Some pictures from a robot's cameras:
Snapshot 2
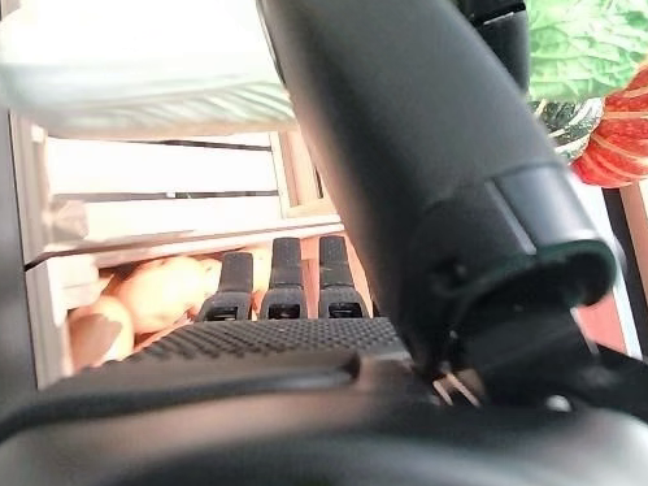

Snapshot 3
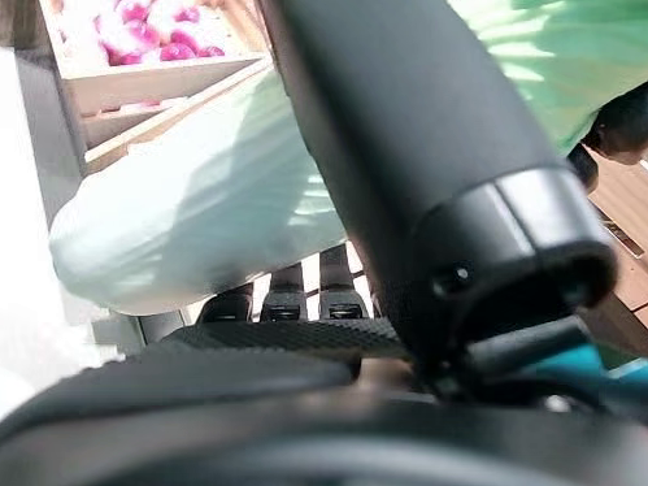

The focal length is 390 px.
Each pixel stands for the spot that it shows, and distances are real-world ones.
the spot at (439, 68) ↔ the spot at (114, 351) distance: 35.4 in.
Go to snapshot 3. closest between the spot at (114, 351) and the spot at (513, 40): The spot at (513, 40).
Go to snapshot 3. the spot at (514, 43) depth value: 3.8 in.
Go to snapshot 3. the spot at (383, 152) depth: 2.3 in.
